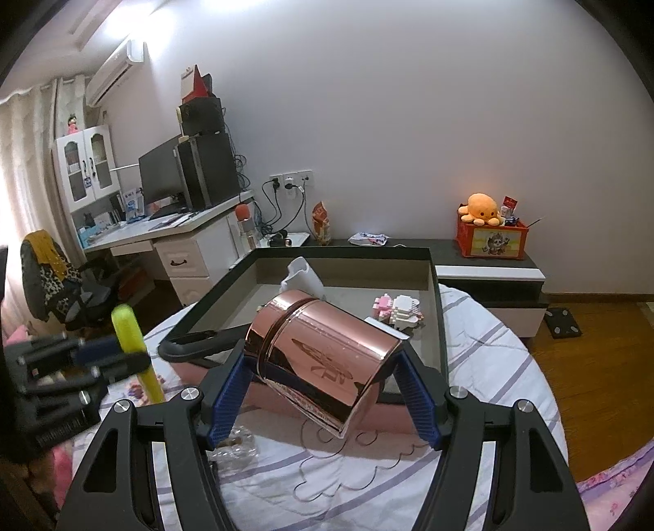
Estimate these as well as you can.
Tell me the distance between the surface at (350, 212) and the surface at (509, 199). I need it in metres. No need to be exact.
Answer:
0.83
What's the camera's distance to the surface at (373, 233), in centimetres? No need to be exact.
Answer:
128
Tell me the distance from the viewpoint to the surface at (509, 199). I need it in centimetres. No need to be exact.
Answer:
93
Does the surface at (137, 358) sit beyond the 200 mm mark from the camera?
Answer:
no
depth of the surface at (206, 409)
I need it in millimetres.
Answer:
65
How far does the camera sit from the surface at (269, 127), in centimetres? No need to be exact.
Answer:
111
